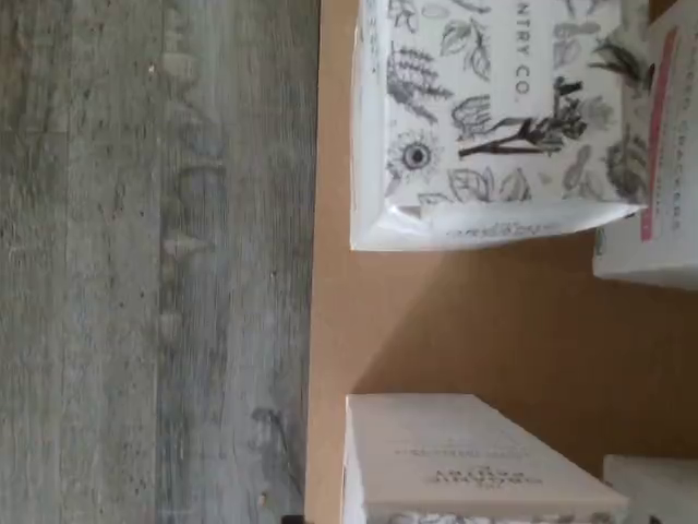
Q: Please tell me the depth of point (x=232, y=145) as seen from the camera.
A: 0.404 meters or so.
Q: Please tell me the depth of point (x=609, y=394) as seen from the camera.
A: 0.338 meters or so.
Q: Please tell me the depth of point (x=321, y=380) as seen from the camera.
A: 0.335 meters or so.
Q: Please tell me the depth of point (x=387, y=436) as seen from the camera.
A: 0.229 meters or so.
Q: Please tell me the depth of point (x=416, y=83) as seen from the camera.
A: 0.156 meters or so.
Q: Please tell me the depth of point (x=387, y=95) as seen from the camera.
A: 0.157 meters or so.
